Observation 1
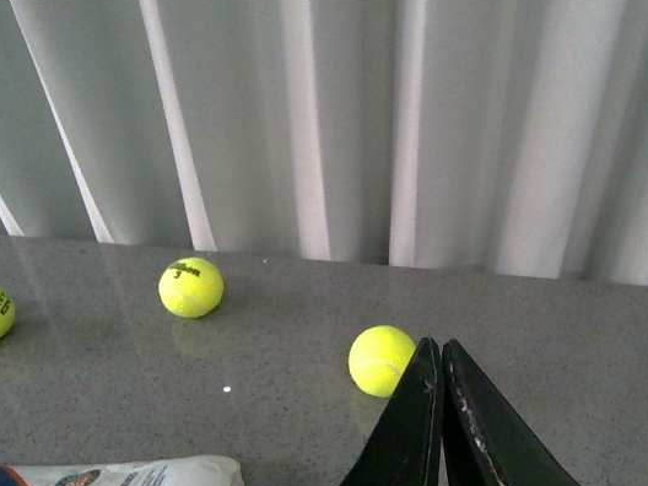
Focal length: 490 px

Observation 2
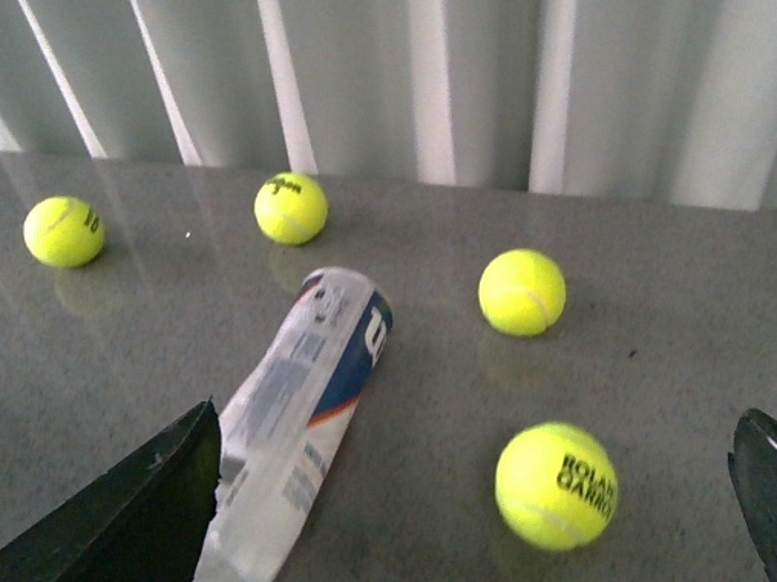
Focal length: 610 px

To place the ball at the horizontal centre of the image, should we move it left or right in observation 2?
left
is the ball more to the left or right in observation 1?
left
